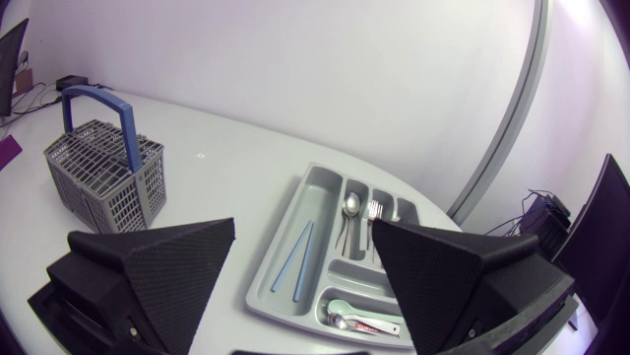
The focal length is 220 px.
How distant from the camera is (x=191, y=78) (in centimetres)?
69.0

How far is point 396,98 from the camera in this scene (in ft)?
2.232

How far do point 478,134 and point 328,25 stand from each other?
2.322 ft

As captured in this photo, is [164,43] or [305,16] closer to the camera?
[305,16]

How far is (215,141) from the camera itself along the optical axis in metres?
0.589

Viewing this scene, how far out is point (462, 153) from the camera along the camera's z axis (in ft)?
2.450

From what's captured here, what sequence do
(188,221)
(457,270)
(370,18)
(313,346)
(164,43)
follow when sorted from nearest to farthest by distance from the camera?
(457,270), (313,346), (188,221), (370,18), (164,43)

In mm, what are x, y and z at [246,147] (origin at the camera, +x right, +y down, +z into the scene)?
(-167, -53, 613)

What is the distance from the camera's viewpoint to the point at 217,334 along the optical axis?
0.673 feet

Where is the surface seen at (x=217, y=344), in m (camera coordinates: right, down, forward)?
(-0.109, 0.219, 0.193)

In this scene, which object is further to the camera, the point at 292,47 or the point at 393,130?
the point at 393,130

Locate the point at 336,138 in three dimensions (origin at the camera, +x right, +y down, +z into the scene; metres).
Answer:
(0.105, -0.096, 0.770)

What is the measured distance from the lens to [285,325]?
245 mm

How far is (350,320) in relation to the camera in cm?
26.6

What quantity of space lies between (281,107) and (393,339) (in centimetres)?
69.9

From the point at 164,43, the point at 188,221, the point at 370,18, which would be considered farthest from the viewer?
the point at 164,43

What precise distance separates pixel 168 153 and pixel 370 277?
51.7 centimetres

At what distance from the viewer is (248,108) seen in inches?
29.10

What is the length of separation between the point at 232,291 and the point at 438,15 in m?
0.896

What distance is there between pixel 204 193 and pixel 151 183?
5.36 inches

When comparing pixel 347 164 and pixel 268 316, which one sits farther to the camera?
pixel 347 164

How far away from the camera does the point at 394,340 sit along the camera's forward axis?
0.729ft

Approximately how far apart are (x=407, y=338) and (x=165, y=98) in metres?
1.013
